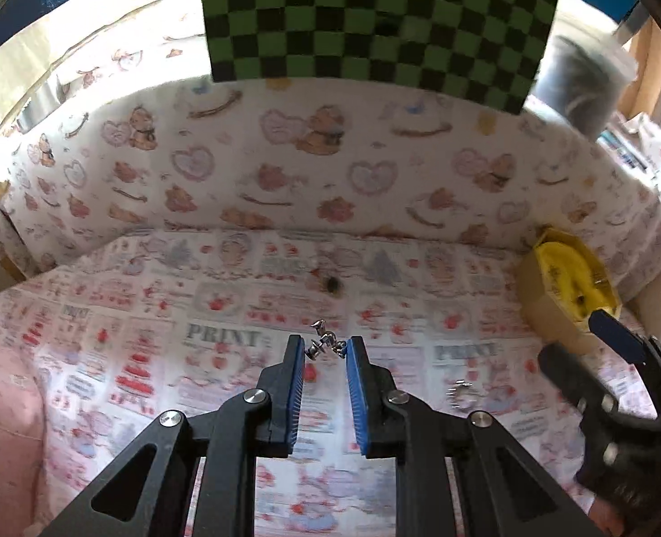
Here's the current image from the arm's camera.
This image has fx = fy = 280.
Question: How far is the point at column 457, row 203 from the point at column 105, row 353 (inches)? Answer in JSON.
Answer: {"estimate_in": 12.0}

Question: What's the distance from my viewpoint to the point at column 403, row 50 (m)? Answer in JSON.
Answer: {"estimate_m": 0.097}

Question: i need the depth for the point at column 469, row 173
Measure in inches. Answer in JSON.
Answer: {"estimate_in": 7.0}

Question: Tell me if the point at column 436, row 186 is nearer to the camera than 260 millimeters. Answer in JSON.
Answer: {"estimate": true}

